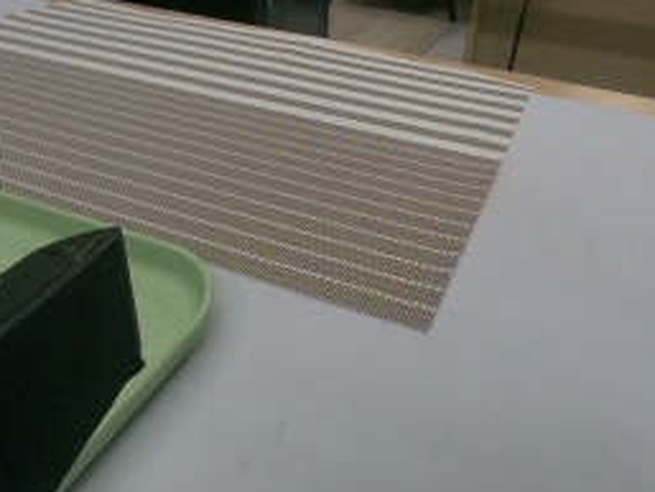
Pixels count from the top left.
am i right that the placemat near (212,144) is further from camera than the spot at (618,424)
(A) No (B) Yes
(B)
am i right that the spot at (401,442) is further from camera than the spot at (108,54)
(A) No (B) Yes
(A)
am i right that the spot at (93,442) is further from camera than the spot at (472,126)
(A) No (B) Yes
(A)
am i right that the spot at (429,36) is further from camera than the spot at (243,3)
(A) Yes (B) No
(A)
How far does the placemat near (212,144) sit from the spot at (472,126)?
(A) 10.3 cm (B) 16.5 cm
(B)
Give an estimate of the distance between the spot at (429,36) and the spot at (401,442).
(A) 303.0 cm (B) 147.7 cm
(A)
